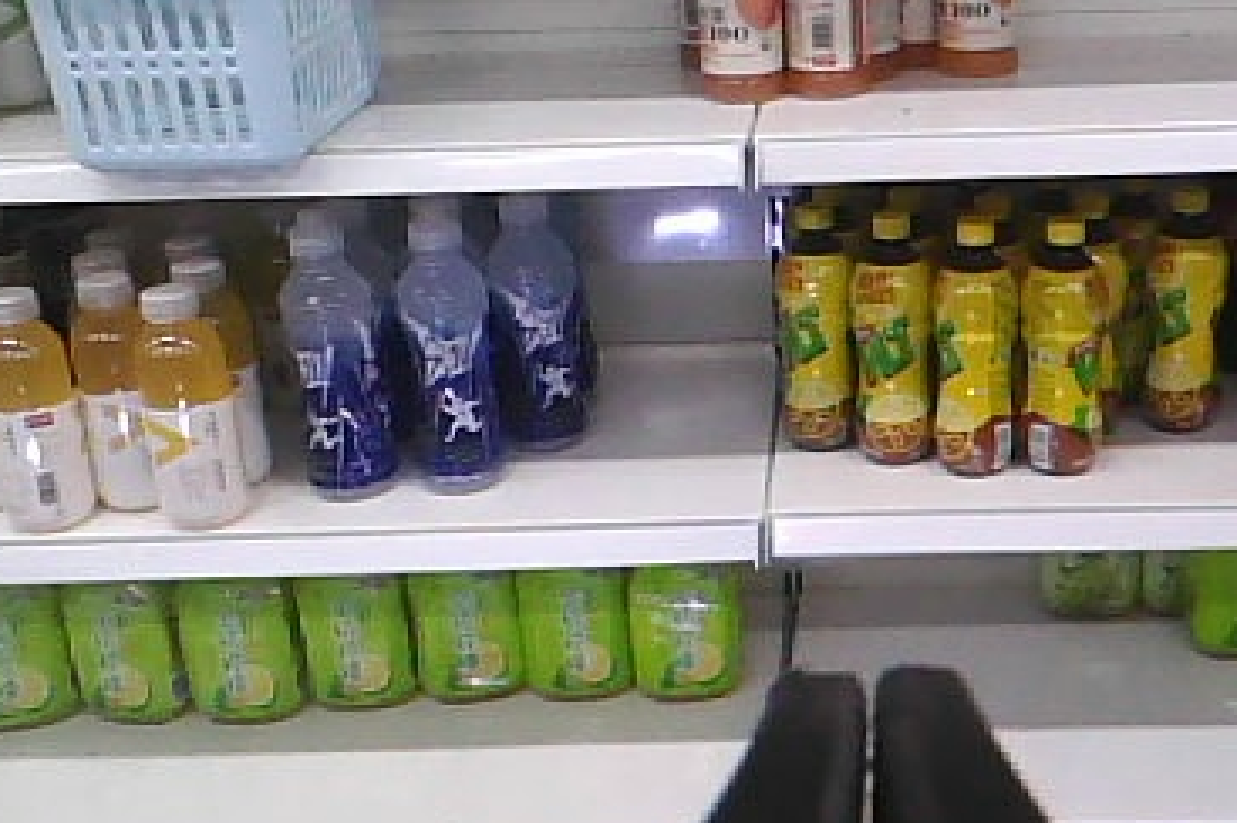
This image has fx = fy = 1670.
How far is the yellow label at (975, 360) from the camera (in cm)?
131.7
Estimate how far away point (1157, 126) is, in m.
1.165
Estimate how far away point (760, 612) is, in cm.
160.9
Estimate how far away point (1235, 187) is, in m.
1.381
